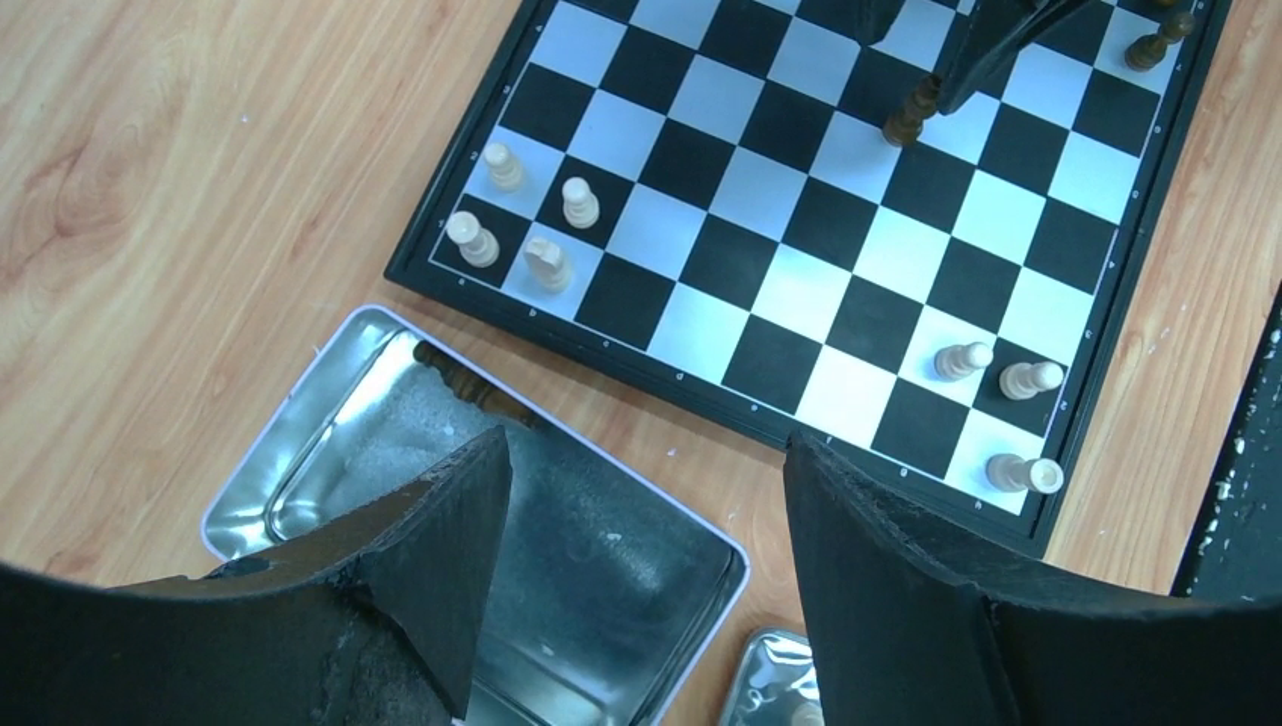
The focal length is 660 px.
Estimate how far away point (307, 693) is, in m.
0.062
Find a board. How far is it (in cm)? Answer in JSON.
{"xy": [798, 253], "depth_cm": 29.7}
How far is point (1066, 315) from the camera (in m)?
0.295
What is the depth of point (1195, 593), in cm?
30.0
